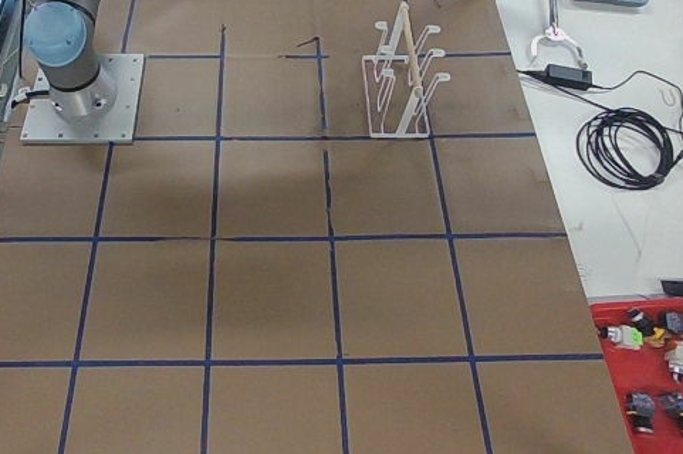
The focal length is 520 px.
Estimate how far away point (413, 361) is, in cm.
94.5
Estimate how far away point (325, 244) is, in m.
1.05
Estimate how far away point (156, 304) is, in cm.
100.0
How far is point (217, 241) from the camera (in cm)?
105.9
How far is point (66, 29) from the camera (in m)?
1.03
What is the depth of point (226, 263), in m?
1.04
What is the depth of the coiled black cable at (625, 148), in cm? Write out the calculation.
Endpoints: (577, 148), (673, 148)
Physical span: about 21.6 cm
Apparent span = 673 - 577 = 96 px
Depth = focal length * physical span / apparent span = 520 * 21.6 / 96 = 117.0 cm
